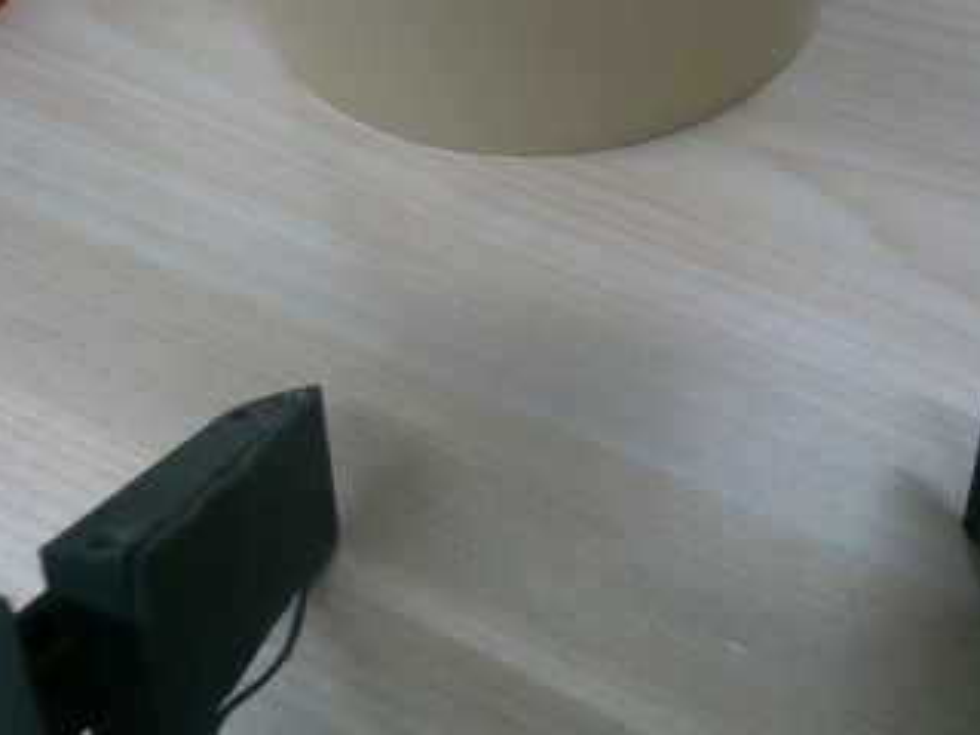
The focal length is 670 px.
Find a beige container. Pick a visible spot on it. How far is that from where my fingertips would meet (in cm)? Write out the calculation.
Where the fingertips would meet: at (639, 405), depth ≈ 11.2 cm
Beige container: at (537, 71), depth ≈ 11.2 cm
Forward = object depth - fingertip depth = 11.2 - 11.2 = 0.0 cm
Right of the fingertips ≈ -1.7 cm
Down from the fingertips ≈ -5.6 cm
Distance = √(forward² + right² + down²) = √(0.0² + (-1.7)² + (-5.6)²) = 5.9 cm
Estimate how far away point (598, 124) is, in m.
0.124
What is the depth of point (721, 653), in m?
0.089
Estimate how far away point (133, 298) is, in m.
0.116
